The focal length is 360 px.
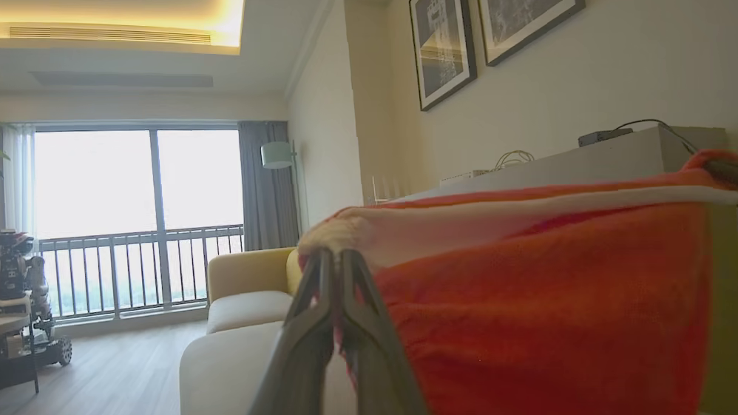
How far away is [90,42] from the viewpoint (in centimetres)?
255.8

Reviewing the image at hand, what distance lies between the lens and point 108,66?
294.6 cm

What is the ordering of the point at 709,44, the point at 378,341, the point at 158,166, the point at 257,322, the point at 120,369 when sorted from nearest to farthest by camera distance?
the point at 378,341 → the point at 709,44 → the point at 257,322 → the point at 120,369 → the point at 158,166

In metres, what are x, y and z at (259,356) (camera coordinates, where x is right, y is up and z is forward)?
(-0.350, -0.477, 1.128)

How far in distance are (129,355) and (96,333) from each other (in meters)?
0.849

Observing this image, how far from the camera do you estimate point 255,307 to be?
194.4cm

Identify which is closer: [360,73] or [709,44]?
[709,44]

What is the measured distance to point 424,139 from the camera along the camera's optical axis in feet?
6.750

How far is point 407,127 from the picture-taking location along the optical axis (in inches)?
86.81

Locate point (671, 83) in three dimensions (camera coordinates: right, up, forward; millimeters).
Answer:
(786, 322, 986)

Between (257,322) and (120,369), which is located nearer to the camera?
(257,322)

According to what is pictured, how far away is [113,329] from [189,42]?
2.521 meters

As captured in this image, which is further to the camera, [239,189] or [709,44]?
[239,189]

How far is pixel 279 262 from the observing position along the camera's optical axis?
262.5cm

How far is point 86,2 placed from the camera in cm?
234.8

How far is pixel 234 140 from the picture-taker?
3.668 m

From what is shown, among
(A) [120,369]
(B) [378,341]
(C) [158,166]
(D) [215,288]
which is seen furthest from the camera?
(C) [158,166]

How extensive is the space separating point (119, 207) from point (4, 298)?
4.344 ft

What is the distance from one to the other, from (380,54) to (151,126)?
2412 millimetres

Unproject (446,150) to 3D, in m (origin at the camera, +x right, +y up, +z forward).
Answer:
(0.383, 0.285, 1.870)

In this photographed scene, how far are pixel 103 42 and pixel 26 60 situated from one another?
0.732 metres

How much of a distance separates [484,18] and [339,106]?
3.713 ft

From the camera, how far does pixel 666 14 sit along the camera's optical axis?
98.2 cm
